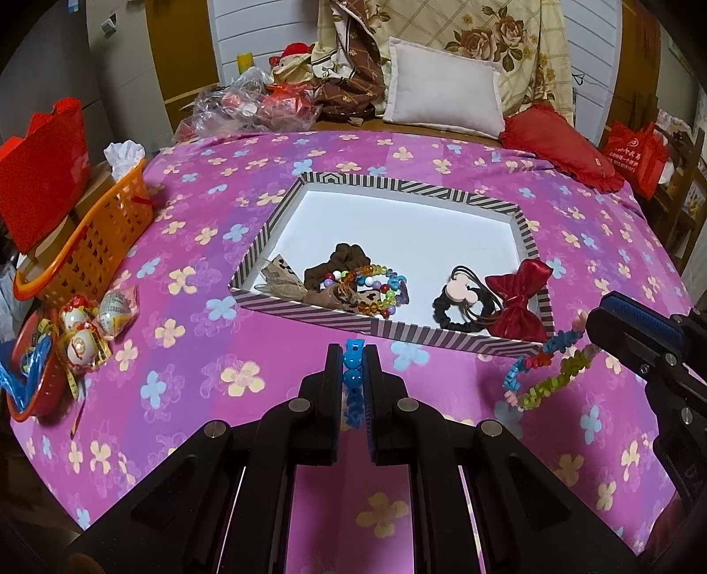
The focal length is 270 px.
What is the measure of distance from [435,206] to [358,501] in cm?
37.5

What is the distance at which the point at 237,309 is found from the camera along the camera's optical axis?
28.3 centimetres

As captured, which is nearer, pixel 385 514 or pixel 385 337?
pixel 385 514

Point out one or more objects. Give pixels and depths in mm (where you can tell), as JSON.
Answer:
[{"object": "striped tray", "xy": [443, 334], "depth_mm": 223}, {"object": "red satin bow", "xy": [516, 298], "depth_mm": 252}, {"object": "mixed-bead bracelet", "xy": [383, 290]}]

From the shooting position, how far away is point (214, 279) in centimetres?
30.7

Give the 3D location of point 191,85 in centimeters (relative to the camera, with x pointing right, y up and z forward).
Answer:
(-70.1, 90.3, 79.8)

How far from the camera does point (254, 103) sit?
685 millimetres

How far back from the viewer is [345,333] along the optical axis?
0.860ft

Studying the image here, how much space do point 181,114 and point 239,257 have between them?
3.829ft

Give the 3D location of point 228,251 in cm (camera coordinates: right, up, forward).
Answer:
(-16.4, 5.1, 34.0)

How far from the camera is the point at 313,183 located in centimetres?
39.5

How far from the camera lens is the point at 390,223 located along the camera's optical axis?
0.354 m

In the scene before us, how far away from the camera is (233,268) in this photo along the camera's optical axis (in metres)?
0.314

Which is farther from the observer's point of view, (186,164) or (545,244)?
(186,164)

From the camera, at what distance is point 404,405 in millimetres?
77

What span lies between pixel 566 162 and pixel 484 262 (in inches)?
22.11

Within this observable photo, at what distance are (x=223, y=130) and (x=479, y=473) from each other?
84.9cm

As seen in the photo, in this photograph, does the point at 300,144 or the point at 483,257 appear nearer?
the point at 483,257
